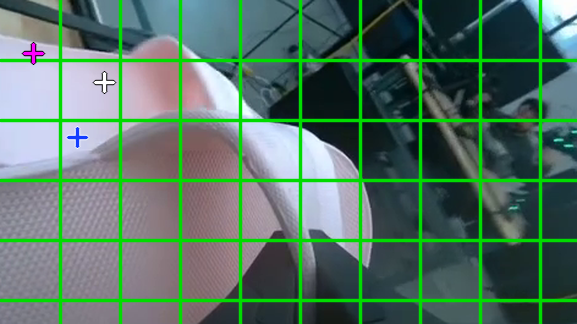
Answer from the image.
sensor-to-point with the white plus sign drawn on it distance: 0.22 metres
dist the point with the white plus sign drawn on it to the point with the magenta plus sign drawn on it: 0.04 metres
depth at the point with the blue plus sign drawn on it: 0.18 metres
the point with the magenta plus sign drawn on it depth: 0.19 metres
